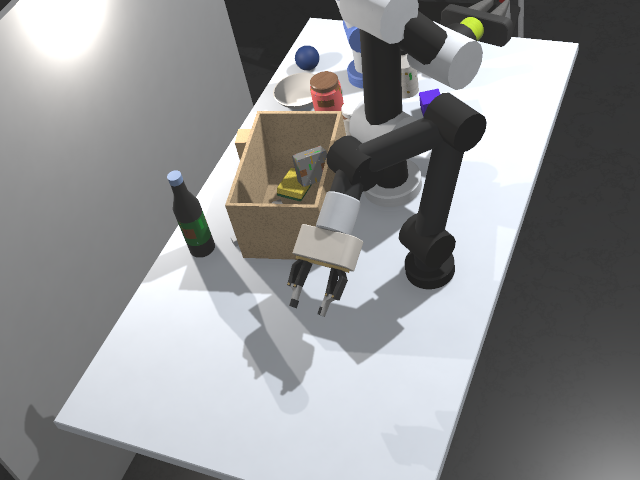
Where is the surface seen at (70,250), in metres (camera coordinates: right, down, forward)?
(-0.615, 0.026, 2.177)

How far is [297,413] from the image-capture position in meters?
1.69

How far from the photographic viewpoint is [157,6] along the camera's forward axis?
91.92 inches

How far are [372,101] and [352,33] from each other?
41.5cm

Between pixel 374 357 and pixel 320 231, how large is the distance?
0.28 metres

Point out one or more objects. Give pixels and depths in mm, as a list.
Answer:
- bottle [190, 218]: 1902 mm
- bowl [294, 91]: 2335 mm

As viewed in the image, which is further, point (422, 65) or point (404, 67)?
point (404, 67)

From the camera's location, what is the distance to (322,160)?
2.01 metres

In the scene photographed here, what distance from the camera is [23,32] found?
1892 mm

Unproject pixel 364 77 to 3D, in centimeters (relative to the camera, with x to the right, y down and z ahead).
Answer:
(9.1, -33.2, 180.4)

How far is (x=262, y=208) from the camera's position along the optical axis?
1.84 m

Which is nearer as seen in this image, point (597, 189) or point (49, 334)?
point (49, 334)

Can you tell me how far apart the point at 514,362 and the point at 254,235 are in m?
1.10

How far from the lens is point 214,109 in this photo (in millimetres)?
2713

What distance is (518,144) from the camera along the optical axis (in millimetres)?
2074

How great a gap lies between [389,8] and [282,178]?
595mm

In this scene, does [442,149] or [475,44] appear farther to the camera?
[475,44]

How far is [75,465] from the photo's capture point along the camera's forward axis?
7.753 ft
